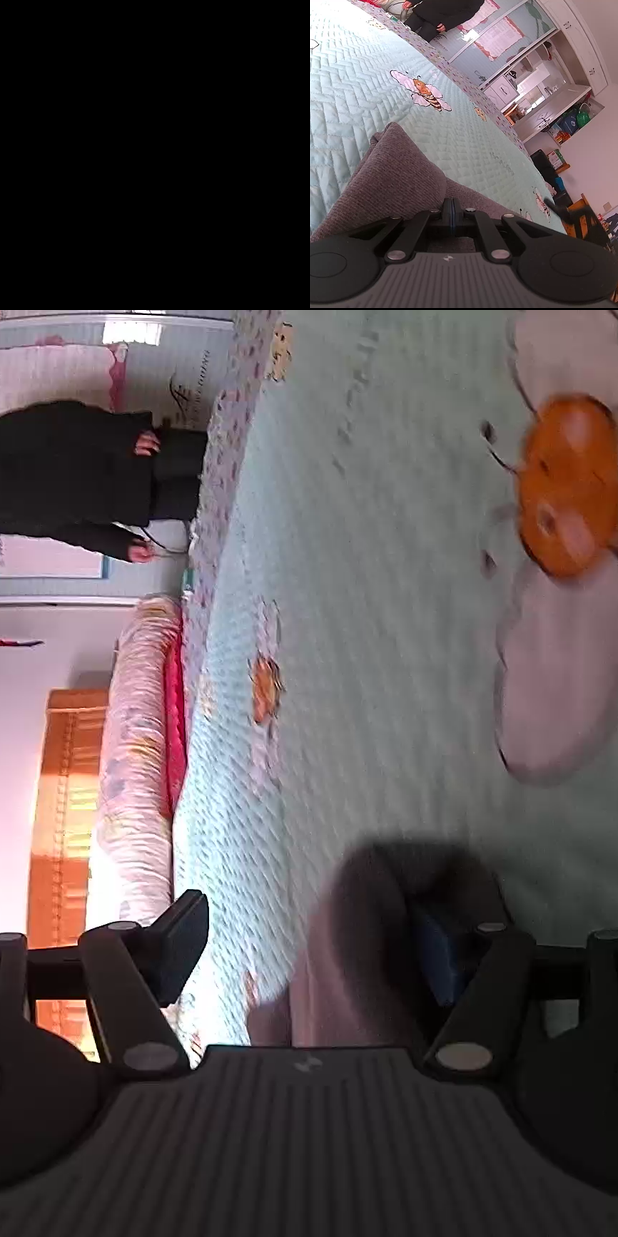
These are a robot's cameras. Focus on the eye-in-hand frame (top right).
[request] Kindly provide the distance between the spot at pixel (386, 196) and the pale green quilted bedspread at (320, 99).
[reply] approx. 13.5 cm
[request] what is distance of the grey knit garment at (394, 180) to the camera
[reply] approx. 10.2 cm
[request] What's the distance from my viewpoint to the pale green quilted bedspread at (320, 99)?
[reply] approx. 13.1 cm
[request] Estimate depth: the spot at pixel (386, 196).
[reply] approx. 9.4 cm
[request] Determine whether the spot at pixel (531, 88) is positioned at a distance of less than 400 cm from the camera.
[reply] yes
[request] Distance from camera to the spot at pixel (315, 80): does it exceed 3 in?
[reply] yes
